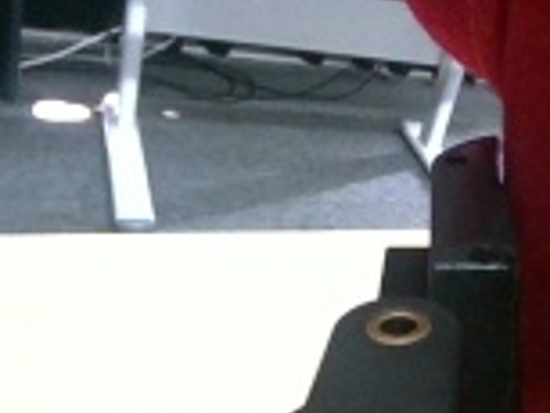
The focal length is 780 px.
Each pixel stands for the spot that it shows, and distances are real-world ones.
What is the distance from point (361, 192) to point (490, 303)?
5.424 feet

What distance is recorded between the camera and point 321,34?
172.2cm

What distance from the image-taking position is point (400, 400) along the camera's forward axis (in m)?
0.068

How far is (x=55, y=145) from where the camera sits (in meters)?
1.682

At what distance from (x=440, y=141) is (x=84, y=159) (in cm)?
82.1

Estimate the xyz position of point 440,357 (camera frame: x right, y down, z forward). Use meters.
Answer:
(0.016, 0.014, 0.073)

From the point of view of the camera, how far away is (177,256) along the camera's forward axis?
0.478m

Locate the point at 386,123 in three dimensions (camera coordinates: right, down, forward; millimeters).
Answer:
(296, -218, 2047)

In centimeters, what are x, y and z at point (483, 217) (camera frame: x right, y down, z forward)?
(2.6, 0.1, 9.4)

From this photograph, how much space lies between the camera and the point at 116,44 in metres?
2.008

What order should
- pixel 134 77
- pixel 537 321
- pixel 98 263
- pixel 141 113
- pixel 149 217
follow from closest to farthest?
pixel 537 321 → pixel 98 263 → pixel 149 217 → pixel 134 77 → pixel 141 113

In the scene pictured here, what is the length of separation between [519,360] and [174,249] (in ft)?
1.322

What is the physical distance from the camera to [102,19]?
2011 millimetres

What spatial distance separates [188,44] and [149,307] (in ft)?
5.916

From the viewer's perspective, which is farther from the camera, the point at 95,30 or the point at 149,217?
the point at 95,30

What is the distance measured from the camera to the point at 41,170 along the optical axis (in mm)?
1599

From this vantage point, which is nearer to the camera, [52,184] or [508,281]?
[508,281]

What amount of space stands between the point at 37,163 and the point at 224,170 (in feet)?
1.151

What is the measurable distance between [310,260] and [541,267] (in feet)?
1.373

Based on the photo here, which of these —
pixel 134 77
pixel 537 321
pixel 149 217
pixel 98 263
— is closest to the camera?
pixel 537 321

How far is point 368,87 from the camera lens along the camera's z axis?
2.226m

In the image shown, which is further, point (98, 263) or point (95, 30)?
point (95, 30)

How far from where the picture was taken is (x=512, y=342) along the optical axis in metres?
0.086
